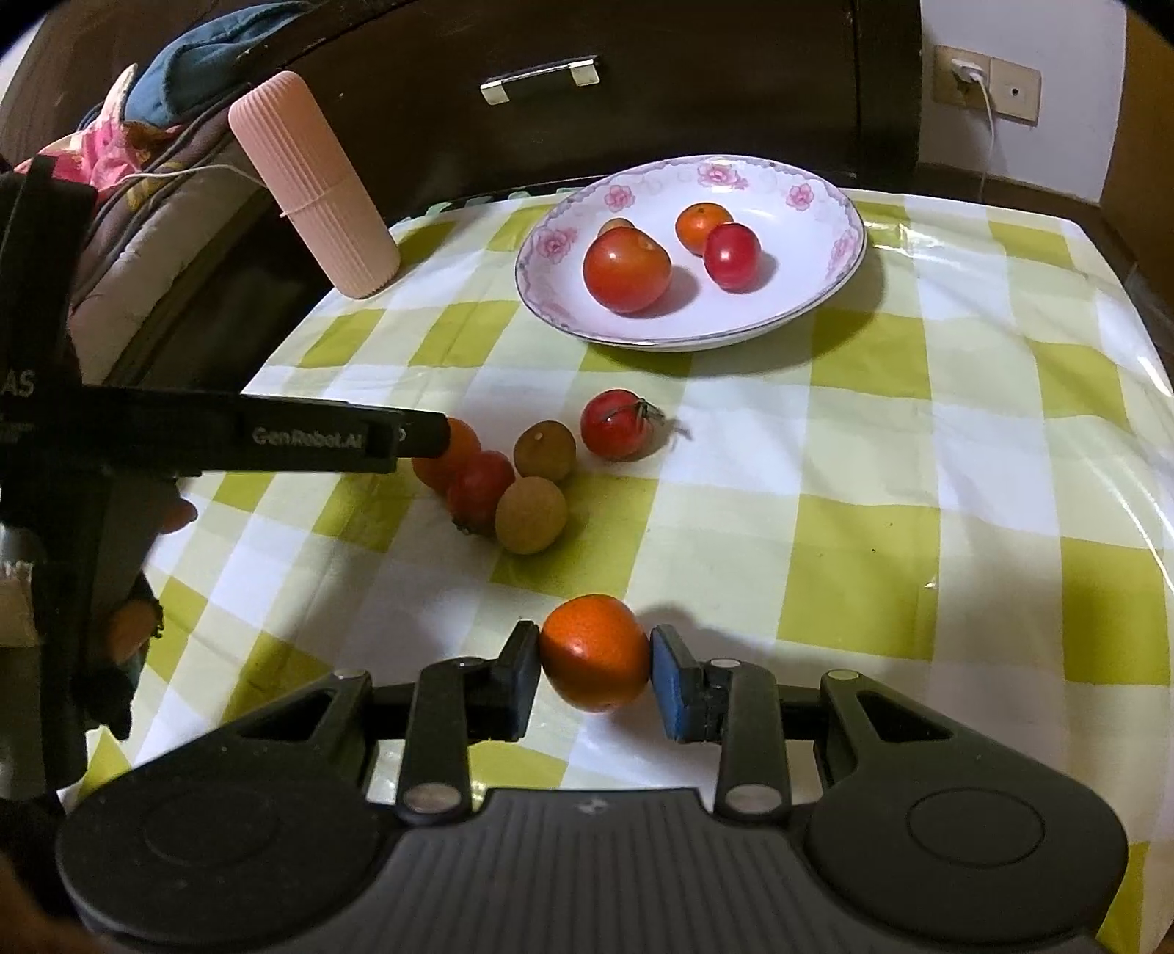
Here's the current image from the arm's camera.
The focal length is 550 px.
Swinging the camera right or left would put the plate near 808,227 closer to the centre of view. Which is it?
right
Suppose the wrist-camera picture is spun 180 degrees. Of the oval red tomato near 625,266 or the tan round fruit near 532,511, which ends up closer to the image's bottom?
the oval red tomato
